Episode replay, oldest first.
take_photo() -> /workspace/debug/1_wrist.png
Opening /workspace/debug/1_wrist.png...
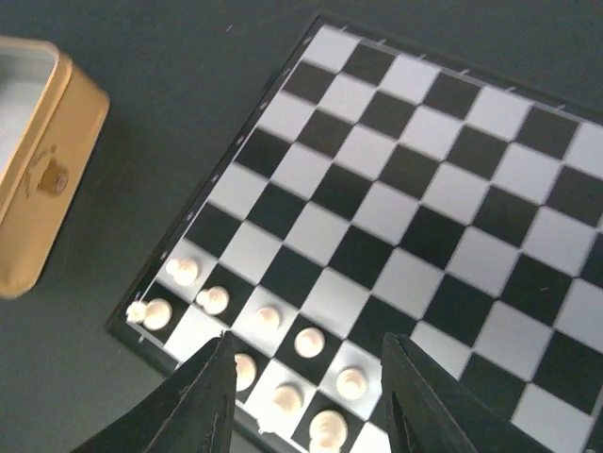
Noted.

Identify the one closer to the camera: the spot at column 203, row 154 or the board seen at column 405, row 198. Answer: board seen at column 405, row 198
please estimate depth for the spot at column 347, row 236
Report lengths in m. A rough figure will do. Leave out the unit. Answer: 0.23
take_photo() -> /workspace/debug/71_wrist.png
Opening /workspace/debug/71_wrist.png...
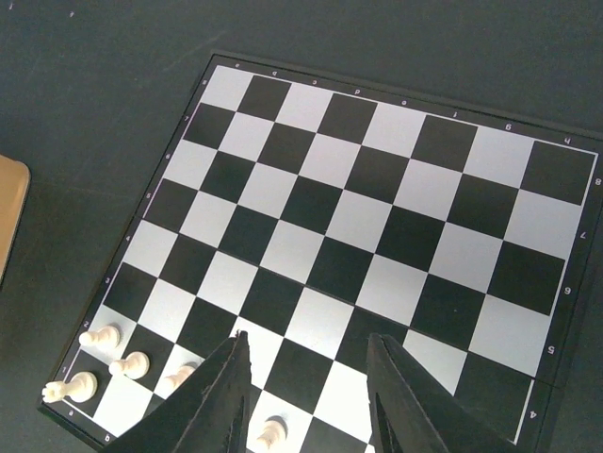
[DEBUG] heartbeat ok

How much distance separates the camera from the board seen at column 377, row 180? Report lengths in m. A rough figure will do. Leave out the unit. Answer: 0.23
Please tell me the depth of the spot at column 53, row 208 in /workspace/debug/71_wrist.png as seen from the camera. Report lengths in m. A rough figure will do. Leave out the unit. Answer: 0.30
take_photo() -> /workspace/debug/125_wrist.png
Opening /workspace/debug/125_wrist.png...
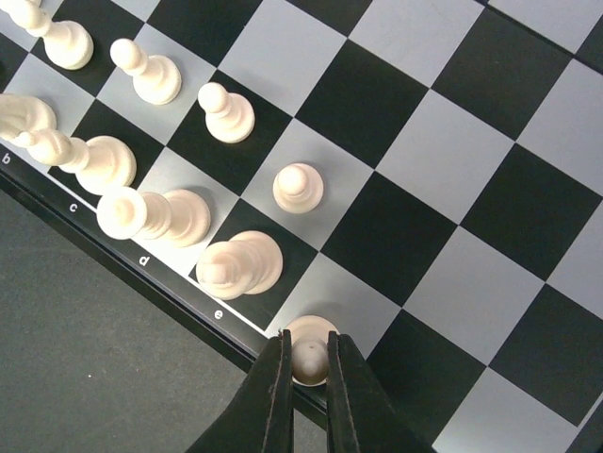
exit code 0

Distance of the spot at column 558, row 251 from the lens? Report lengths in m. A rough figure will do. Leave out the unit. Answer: 0.11
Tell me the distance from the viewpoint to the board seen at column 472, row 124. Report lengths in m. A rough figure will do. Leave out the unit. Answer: 0.12
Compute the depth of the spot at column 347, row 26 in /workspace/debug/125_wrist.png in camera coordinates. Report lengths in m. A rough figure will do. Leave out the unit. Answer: 0.12
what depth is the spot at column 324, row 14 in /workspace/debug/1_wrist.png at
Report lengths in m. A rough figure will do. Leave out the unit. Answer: 0.28
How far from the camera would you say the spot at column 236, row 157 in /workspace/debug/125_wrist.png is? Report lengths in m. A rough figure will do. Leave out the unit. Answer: 0.12
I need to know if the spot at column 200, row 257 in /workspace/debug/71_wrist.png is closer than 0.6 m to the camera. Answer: yep
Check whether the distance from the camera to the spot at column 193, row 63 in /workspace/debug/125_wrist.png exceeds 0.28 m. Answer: nope
